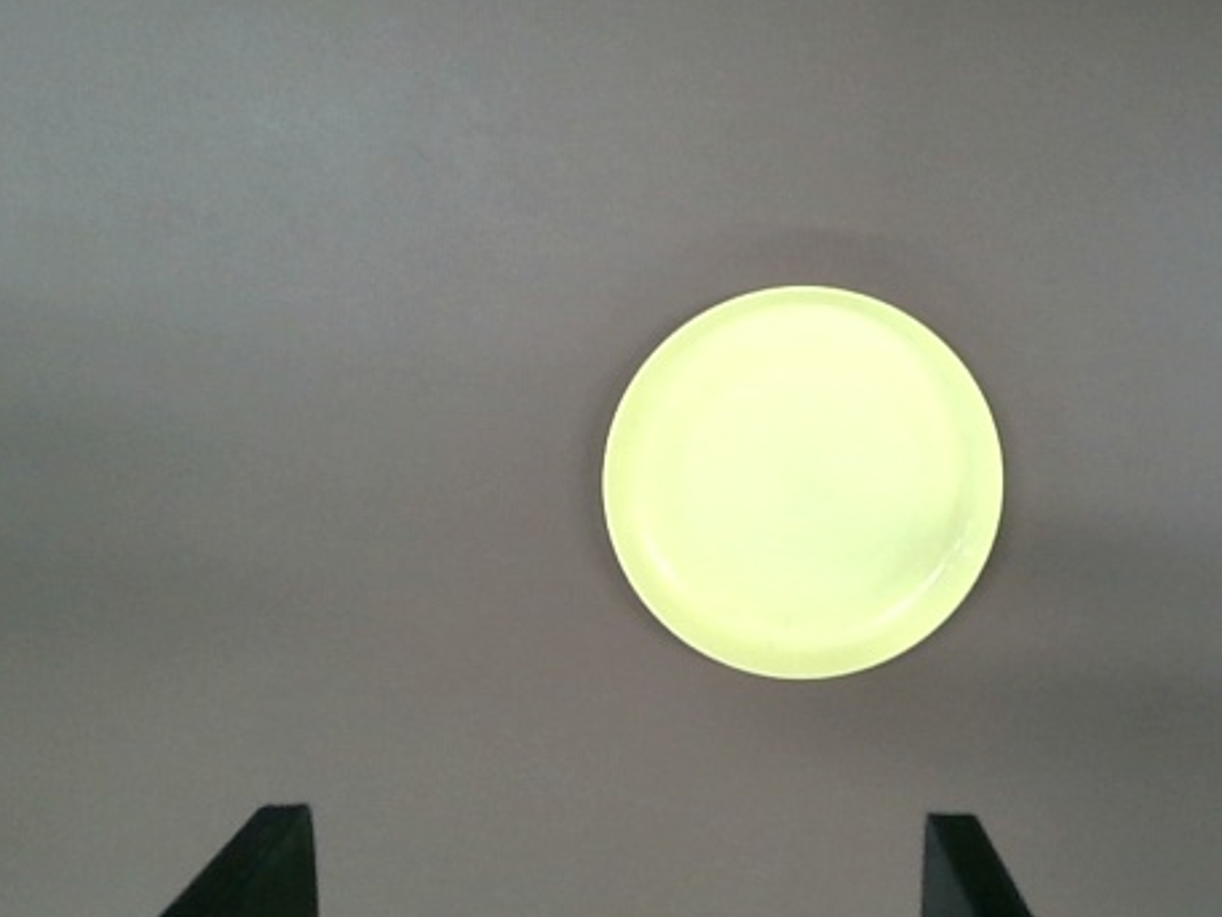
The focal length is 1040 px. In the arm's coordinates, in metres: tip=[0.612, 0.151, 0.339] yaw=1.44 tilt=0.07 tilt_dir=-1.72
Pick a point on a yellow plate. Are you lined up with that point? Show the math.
Yellow plate: pixel (803, 485)
Going straight down, the gripper lands at: (718, 503)
Offset right in the image ≈ 0.040 m
Offset up in the image ≈ 0.008 m
Image right, in the arm's axes = (cos(yaw), sin(yaw)) = (cos(1.44), sin(1.44)) = (0.130, 0.991)
Image up, in the arm's axes = (-sin(yaw), cos(yaw)) = (-0.991, 0.130)
Move = offset right × image right + offset up × image up = 0.040 × (0.130, 0.991) + 0.008 × (-0.991, 0.130) = (-0.003, 0.041) m
Goal = tip + move = (0.612, 0.151) + (-0.003, 0.041) = (0.609, 0.192) m
Length of the move = √((-0.003)² + 0.041²) = 0.041 m
Lined up (within 0.02 m)? 0.041 ≥ 0.02, so no
